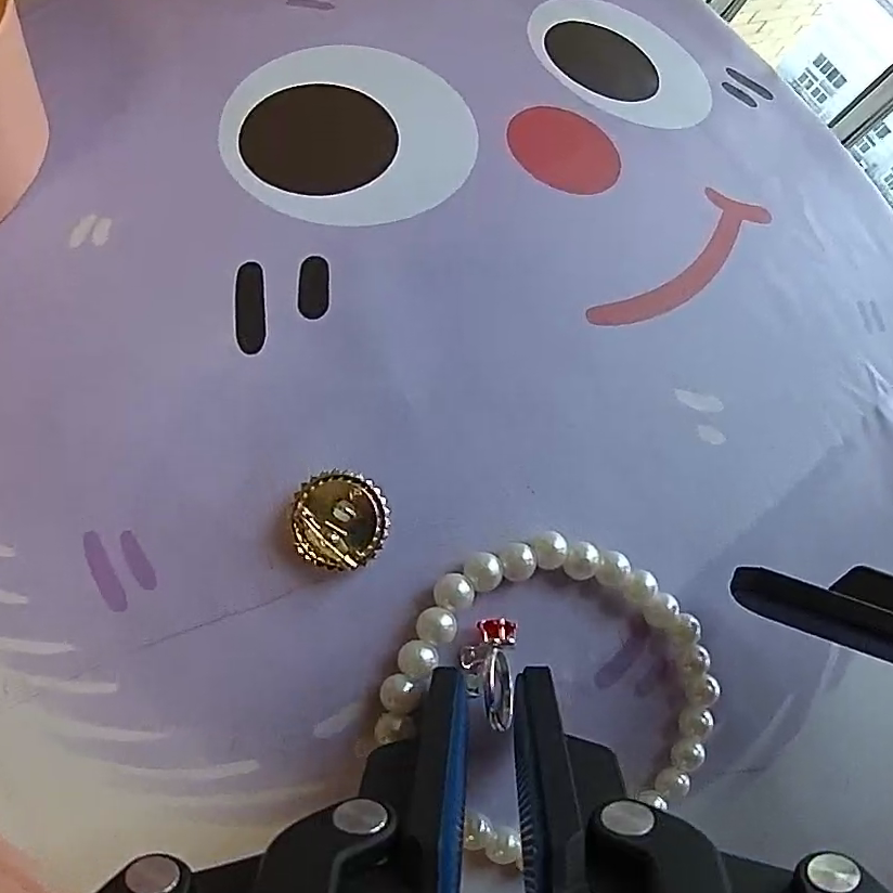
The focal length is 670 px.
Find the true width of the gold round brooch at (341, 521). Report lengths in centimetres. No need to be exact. around 2 centimetres
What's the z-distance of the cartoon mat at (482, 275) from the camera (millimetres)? around 150 millimetres
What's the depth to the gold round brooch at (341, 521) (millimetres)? around 126 millimetres
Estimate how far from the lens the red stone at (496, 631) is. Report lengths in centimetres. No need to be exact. around 13 centimetres
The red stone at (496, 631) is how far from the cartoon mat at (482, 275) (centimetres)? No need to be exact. around 8 centimetres
